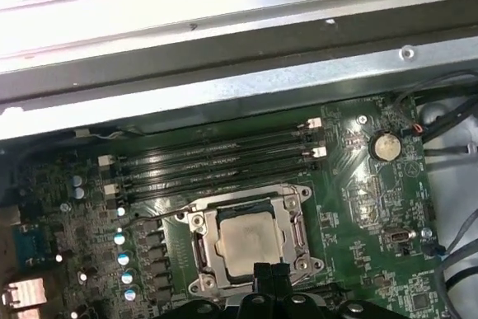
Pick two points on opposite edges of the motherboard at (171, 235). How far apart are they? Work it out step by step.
Real size ≈ 30.2 cm
Endpoints: (18, 251), (432, 208)
Apparent size = √((432 − 18)² + (251 − 208)²) = 416 px
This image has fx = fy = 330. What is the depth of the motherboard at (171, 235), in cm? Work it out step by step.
Depth = focal length × real size / apparent size = 330 × 30.2 / 416 = 24.0 cm
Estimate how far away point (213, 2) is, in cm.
26.7
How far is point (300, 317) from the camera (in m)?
0.103
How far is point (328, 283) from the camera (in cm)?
24.7
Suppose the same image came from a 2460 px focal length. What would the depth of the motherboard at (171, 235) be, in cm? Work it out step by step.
Depth = focal length × real size / apparent size = 2460 × 30.2 / 416 = 178.6 cm
